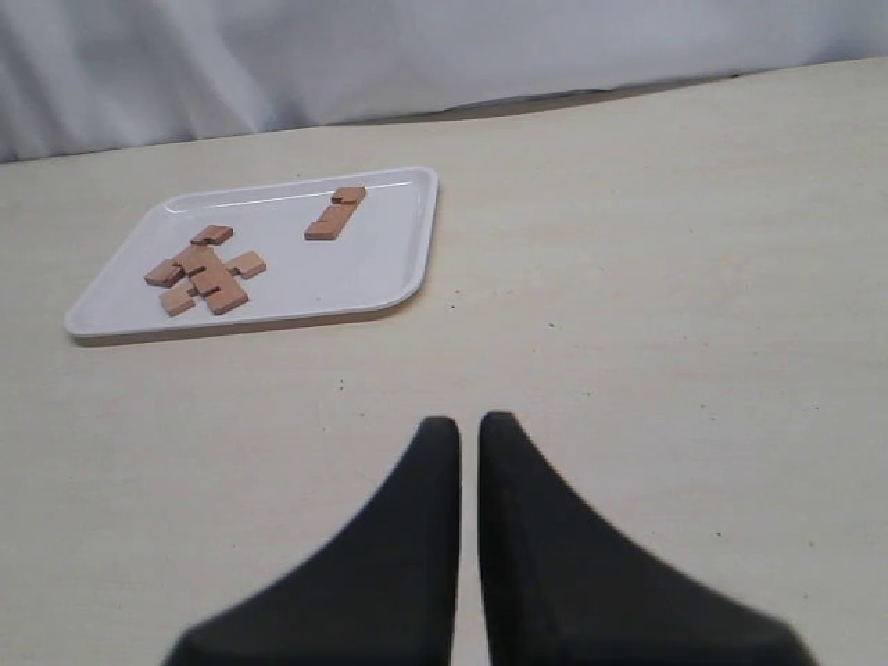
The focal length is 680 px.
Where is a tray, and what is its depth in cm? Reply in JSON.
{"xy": [383, 264], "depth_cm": 47.8}
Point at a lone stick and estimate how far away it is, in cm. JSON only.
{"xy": [336, 214], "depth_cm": 53.2}
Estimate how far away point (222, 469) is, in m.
0.350
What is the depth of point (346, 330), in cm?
42.5
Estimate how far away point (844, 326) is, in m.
0.368
